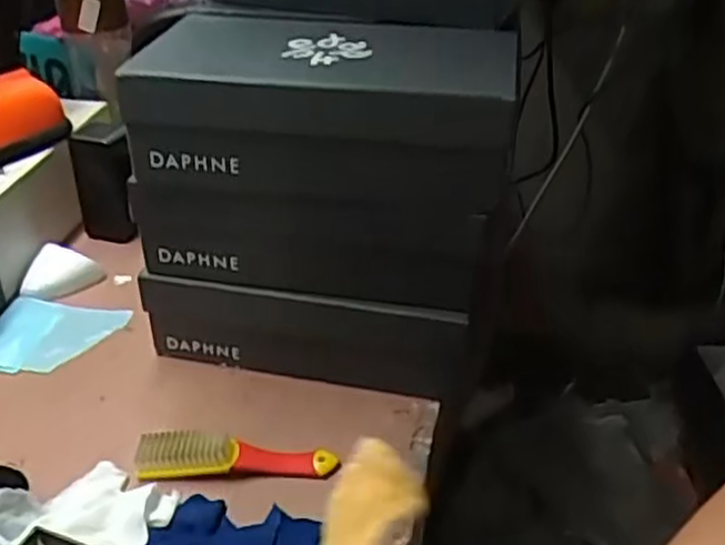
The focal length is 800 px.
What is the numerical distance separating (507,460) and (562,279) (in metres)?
0.25

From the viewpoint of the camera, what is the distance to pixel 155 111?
593 mm

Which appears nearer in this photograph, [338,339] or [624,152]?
[338,339]

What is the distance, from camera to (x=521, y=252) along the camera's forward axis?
1.00 m

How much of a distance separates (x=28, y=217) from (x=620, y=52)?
2.224 feet

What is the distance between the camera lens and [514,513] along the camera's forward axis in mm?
939

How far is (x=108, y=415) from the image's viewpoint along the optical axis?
2.291 feet

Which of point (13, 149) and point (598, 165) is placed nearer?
point (13, 149)

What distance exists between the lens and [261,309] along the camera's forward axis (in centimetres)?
68.9

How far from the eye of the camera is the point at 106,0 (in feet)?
3.01

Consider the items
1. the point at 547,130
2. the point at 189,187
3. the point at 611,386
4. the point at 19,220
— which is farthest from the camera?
the point at 611,386

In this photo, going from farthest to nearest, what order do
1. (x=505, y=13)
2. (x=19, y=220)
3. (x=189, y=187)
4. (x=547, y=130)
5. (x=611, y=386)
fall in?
(x=611, y=386)
(x=547, y=130)
(x=19, y=220)
(x=505, y=13)
(x=189, y=187)

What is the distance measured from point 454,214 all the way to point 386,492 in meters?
0.38

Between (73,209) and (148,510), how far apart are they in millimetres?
430

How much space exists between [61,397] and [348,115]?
14.28 inches

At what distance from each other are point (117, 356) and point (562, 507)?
569 mm

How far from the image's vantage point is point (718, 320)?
1063 millimetres

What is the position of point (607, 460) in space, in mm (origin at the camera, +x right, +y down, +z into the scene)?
(327, 250, 1063)

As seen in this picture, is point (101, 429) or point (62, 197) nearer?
point (101, 429)

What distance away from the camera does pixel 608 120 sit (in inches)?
37.84

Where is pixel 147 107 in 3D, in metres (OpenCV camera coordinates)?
(-0.160, -0.123, 0.591)

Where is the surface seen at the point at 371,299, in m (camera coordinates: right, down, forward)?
(0.007, 0.022, 0.667)

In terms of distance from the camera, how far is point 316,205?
63.0 centimetres
